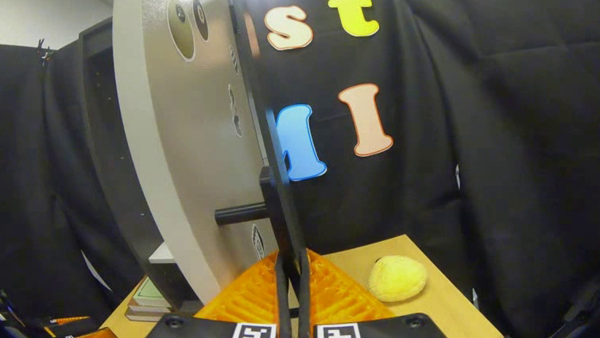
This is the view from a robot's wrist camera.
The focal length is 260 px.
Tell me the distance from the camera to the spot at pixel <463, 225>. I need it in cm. 29.8 centimeters
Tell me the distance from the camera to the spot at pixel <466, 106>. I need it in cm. 25.9 centimeters
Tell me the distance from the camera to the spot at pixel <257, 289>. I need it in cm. 9.7 centimeters
